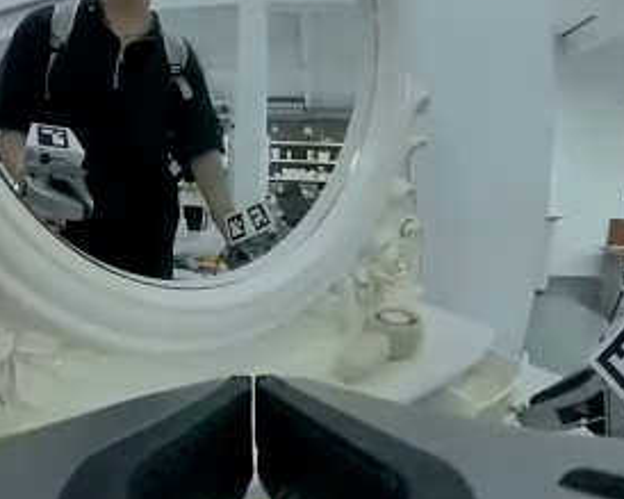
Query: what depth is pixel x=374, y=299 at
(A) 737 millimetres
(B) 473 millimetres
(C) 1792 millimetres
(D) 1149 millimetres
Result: (B)
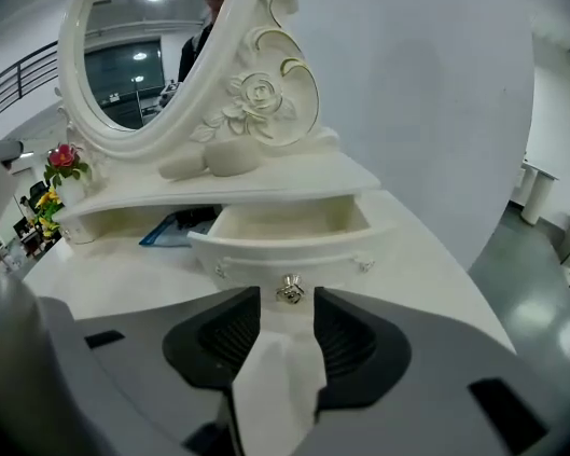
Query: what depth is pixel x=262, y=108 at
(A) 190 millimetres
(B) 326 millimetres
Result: (A)
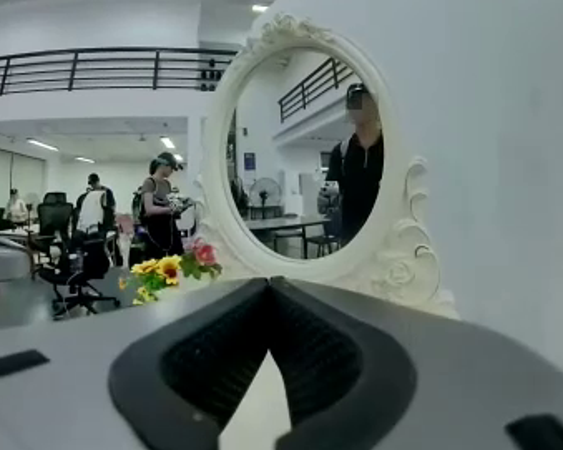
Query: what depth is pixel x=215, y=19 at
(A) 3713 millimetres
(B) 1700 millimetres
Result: (A)
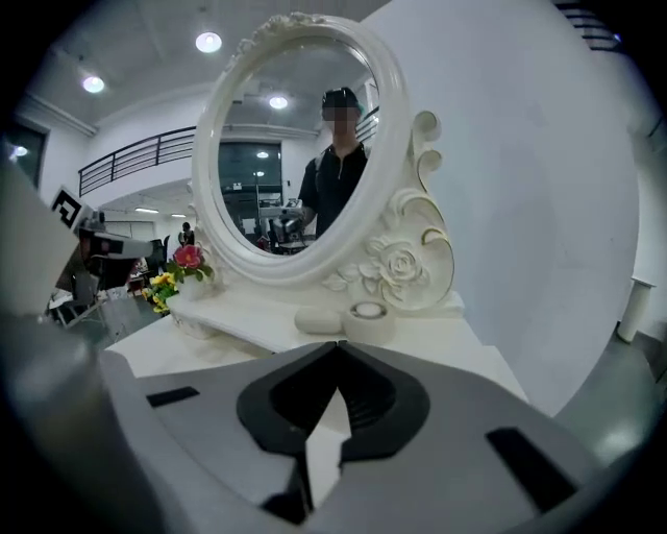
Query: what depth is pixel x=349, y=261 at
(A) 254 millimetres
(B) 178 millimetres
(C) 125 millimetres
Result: (A)
